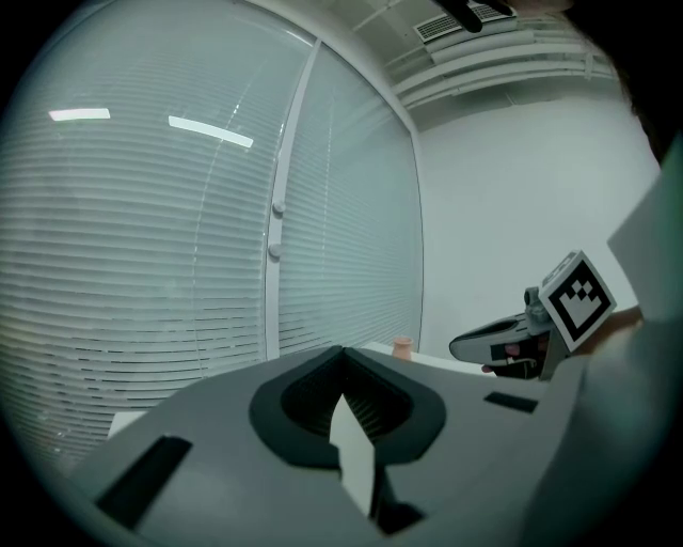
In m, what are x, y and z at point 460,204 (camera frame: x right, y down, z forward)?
(0.875, -0.495, 0.982)

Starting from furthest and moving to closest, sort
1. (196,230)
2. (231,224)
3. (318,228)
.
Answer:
(318,228), (231,224), (196,230)

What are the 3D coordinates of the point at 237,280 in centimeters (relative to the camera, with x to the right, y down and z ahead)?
(-23.0, 2.0, 31.9)

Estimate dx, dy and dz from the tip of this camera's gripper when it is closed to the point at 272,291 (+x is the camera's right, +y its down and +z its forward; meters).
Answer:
(-0.170, -0.008, 0.248)

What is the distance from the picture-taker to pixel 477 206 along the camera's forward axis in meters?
0.91

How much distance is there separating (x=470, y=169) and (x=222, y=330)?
5.548 ft

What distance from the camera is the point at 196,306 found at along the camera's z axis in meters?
0.26

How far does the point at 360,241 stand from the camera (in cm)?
60.1

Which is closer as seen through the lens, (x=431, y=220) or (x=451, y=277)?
(x=451, y=277)

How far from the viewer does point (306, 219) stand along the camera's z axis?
440mm

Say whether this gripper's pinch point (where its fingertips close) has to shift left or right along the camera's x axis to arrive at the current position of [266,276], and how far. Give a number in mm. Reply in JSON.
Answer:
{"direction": "left", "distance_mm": 181}

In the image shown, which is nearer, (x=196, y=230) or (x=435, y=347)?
(x=196, y=230)

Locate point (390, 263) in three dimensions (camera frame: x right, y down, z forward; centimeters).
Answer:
(23.0, -3.9, 75.0)

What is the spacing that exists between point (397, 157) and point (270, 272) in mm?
1035

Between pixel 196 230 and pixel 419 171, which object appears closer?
pixel 196 230

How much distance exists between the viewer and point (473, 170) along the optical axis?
3.008 ft

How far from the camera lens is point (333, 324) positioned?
0.51m

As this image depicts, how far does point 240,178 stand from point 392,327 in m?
0.83

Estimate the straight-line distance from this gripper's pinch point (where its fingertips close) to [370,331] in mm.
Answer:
580

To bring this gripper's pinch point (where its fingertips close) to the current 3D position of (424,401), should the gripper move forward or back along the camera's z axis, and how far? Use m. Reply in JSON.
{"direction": "back", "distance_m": 0.064}

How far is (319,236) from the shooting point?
471 millimetres

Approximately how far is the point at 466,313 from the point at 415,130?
66.46 inches

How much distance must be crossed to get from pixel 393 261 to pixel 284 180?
0.60 meters

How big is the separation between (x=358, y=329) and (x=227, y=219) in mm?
538

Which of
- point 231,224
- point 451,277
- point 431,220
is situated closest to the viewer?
point 231,224

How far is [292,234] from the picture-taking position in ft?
1.35

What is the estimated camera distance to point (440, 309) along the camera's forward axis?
1.01 m
